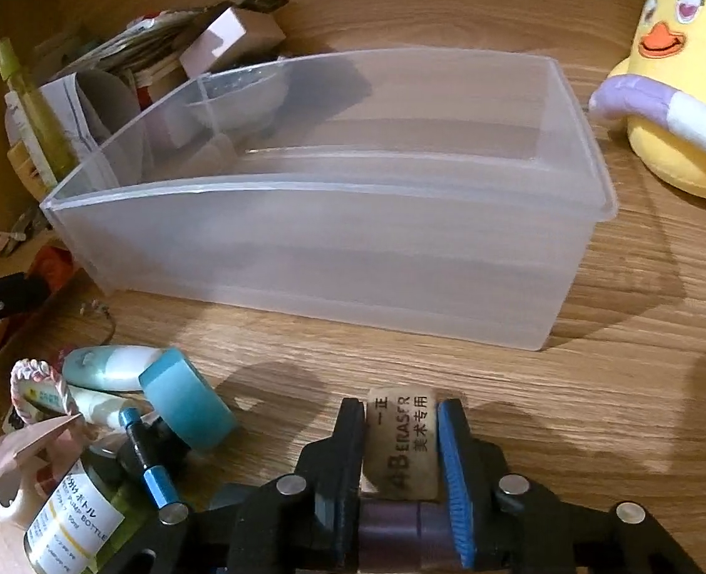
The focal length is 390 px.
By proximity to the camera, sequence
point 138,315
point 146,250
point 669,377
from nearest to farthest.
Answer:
point 669,377
point 146,250
point 138,315

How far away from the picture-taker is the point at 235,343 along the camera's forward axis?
171 millimetres

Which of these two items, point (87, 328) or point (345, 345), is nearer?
point (345, 345)

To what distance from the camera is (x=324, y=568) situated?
2.40 inches

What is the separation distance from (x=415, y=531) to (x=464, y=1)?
35.7 centimetres

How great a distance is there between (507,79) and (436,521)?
0.23 meters

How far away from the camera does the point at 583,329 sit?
0.14 meters

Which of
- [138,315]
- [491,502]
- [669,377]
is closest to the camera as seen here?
[491,502]

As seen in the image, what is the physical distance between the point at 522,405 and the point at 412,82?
0.648ft

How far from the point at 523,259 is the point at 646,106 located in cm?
14.1

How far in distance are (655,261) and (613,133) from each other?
0.16m

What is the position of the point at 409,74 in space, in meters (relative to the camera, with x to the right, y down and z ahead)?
(0.032, -0.133, 0.214)

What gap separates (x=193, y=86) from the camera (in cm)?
25.1

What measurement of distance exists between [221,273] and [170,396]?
2.56 inches

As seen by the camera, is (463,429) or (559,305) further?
(559,305)

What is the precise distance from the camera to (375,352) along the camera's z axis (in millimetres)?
154

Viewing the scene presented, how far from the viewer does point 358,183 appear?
10.4 centimetres

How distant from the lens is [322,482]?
78 millimetres

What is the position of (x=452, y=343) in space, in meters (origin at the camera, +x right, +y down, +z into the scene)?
(0.040, 0.022, 0.150)

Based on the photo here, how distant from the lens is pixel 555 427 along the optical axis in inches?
4.60

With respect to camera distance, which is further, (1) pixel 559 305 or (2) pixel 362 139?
(2) pixel 362 139

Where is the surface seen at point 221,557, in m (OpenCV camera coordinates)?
(-0.029, 0.054, 0.062)

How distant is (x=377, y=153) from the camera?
0.26 meters
